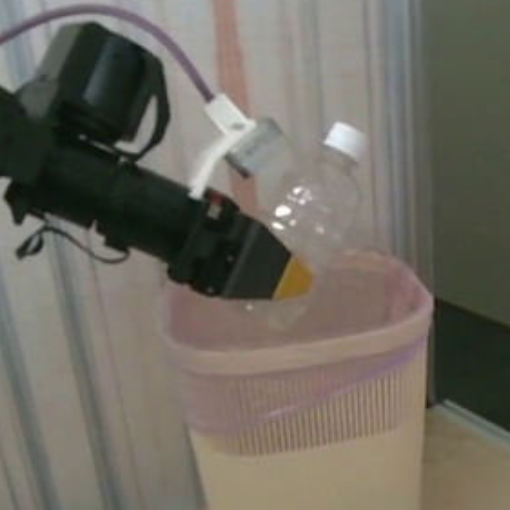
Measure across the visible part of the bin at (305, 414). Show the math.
Real size ~ 20.9 cm
Edges: (196, 460), (424, 416)
Apparent size = sqrt((424 - 196)**2 + (460 - 416)**2) = 232 px
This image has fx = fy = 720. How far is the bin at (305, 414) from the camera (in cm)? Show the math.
Depth = focal length * real size / apparent size = 720 * 20.9 / 232 = 64.9 cm
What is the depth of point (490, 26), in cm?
277.6
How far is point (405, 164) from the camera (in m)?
0.98
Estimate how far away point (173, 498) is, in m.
0.92
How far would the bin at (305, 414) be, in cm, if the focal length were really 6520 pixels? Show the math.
Depth = focal length * real size / apparent size = 6520 * 20.9 / 232 = 587.4 cm
